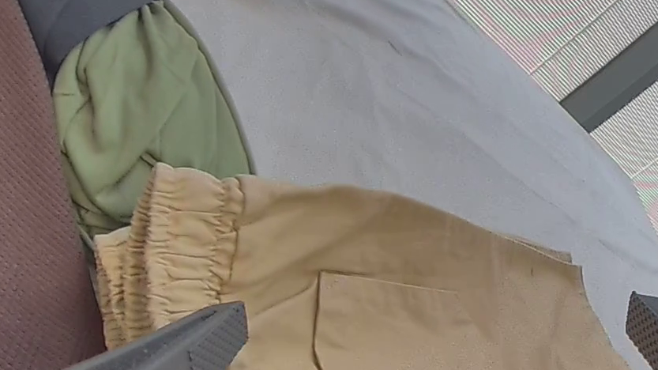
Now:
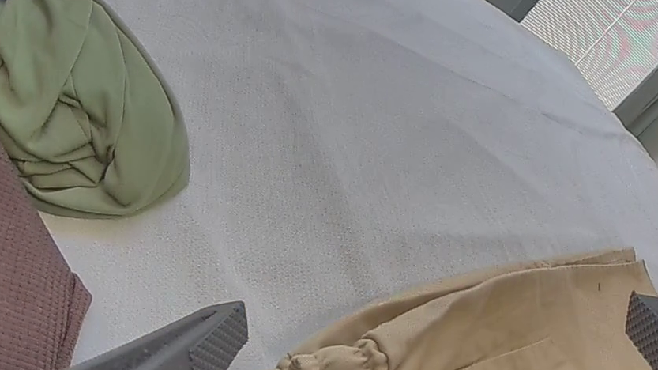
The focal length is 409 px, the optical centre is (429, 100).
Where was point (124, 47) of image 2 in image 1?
[218, 108]
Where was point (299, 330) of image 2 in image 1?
out of view
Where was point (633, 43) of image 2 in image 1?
out of view
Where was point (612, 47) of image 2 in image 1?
out of view
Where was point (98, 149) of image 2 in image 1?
hidden
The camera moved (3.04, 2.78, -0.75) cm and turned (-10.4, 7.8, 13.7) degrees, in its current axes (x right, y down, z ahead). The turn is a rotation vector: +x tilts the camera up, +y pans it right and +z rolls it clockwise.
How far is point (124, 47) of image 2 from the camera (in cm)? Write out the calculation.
In image 1: (218, 108)
Lens distortion: too large to triangulate
Depth by eye ~ 19.0 cm
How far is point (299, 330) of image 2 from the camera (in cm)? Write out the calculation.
In image 1: out of view, so can't triangulate
Depth by eye ~ 17.7 cm
